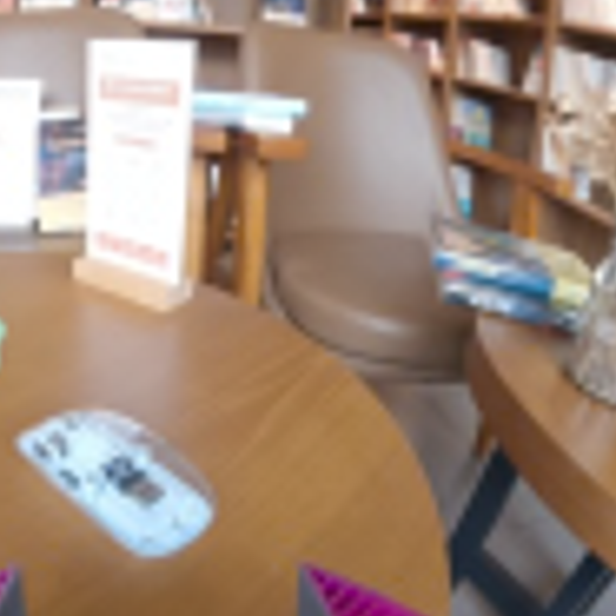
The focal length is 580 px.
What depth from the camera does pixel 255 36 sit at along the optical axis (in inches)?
41.81

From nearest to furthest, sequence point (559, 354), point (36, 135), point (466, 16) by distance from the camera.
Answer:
point (559, 354)
point (36, 135)
point (466, 16)

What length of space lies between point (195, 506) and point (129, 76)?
1.101 feet

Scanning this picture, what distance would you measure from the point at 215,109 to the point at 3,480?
0.625m

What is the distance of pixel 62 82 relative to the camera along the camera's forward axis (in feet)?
3.158

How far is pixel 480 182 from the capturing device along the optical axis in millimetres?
3008

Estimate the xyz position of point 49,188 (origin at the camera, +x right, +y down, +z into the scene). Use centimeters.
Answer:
(-42.5, -21.0, 89.7)

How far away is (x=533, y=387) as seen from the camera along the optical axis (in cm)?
47.2

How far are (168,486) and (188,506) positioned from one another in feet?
0.051

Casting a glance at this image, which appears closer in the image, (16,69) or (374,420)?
(374,420)

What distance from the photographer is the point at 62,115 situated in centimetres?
93.3

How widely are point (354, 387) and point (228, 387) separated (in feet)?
0.301

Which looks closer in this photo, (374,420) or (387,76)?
(374,420)

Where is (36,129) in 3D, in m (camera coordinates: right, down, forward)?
(-0.456, -0.325, 0.902)

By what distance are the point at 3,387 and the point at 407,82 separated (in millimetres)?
1125

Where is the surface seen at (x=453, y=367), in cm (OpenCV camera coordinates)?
(21.4, 8.1, 82.0)

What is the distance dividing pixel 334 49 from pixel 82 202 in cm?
62.1

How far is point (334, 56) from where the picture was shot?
114.2 cm

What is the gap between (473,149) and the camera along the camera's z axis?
1330 millimetres

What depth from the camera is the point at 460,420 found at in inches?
57.09

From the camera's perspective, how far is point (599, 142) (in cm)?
38.0

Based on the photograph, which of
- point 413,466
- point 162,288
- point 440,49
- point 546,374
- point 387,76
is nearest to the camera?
point 413,466

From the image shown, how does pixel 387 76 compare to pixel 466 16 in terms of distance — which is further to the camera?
pixel 466 16
